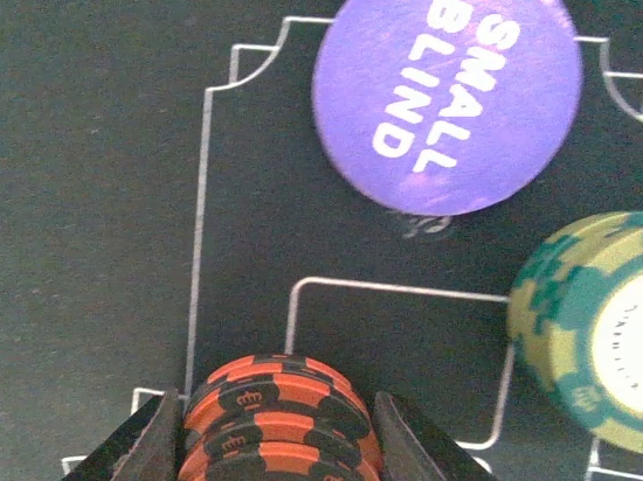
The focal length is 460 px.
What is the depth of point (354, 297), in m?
0.09
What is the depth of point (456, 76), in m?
0.08
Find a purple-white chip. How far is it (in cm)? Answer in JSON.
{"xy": [449, 78], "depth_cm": 8.2}
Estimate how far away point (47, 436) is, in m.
0.11
